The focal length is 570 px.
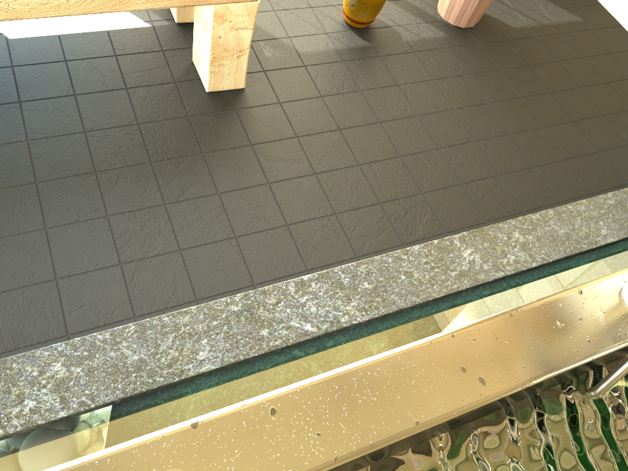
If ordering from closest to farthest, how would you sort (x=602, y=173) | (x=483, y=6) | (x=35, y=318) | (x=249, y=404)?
1. (x=249, y=404)
2. (x=35, y=318)
3. (x=602, y=173)
4. (x=483, y=6)

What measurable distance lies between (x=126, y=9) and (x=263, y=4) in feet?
2.62

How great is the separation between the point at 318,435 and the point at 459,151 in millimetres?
1526

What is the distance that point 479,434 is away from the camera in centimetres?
75

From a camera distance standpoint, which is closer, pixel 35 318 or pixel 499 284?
pixel 35 318

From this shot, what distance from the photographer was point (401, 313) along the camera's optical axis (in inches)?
60.8

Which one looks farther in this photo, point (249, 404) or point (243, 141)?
point (243, 141)

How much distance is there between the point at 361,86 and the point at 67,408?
1.40 meters

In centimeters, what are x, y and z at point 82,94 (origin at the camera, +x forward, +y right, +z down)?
(175, -71, -43)

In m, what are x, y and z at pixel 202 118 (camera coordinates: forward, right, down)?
(1.79, -0.35, -0.37)

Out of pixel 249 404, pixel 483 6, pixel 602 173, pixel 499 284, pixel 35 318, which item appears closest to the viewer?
pixel 249 404

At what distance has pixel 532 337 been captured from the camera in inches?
27.8

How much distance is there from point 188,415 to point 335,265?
22.1 inches

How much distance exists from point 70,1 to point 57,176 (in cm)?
46

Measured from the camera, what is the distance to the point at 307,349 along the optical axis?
56.4 inches

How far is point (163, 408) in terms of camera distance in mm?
1286

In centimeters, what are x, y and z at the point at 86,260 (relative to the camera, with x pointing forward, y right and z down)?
(145, -58, 6)

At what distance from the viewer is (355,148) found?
1.86 m

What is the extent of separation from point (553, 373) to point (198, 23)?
149 centimetres

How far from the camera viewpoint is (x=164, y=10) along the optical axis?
80.1 inches

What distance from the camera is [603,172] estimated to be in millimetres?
2041

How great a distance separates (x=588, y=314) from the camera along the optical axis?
2.44 ft

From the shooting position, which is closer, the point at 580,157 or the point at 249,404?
the point at 249,404
